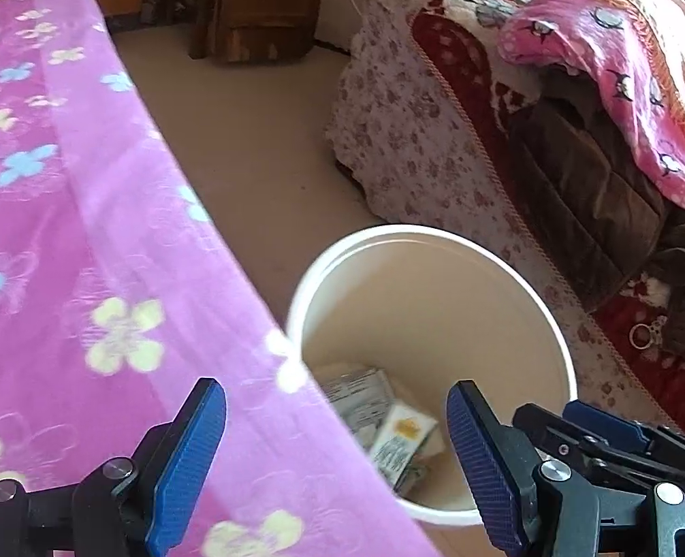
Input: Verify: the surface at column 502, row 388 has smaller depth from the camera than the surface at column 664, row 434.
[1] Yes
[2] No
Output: 2
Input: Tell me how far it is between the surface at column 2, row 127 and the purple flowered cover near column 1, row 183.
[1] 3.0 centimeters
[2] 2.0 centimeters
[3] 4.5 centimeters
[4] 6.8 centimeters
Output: 4
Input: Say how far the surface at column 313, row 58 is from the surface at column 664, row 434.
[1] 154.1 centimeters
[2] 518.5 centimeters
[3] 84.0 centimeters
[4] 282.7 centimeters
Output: 1
